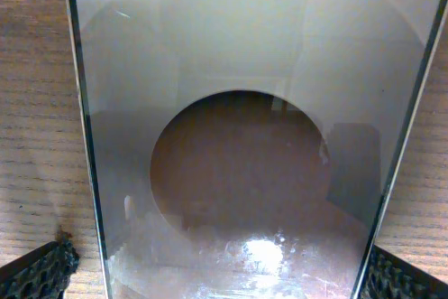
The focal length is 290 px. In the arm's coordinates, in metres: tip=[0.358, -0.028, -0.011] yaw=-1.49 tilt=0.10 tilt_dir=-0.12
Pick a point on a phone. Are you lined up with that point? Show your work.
Phone: pixel (250, 91)
Going straight down, the gripper lands at: (208, 260)
Offset right in the picture ≈ 0.009 m
Offset up in the picture ≈ 0.054 m
Picture right, in the arm's axes = (cos(yaw), sin(yaw)) = (cos(-1.49), sin(-1.49)) = (0.081, -0.997)
Picture up, in the arm's axes = (-sin(yaw), cos(yaw)) = (0.997, 0.081)
Move = offset right * picture right + offset up * picture up = 0.009 * (0.081, -0.997) + 0.054 * (0.997, 0.081) = (0.055, -0.005) m
Goal = tip + move = (0.358, -0.028) + (0.055, -0.005) = (0.413, -0.033) m
Distance to move = sqrt(0.055^2 + (-0.005)^2) = 0.055 m
Lined up (within 0.02 m)? 0.055 >= 0.02, so no
